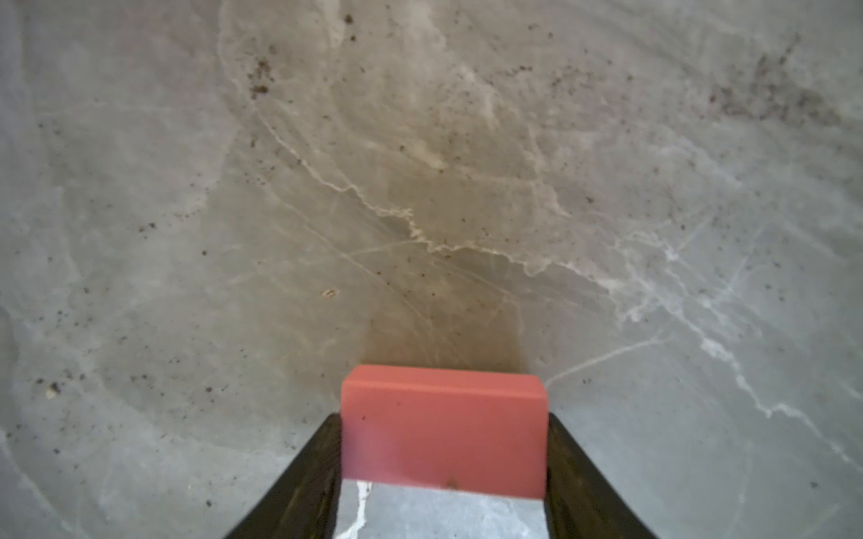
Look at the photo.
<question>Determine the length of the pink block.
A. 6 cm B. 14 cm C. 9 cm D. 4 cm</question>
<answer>A</answer>
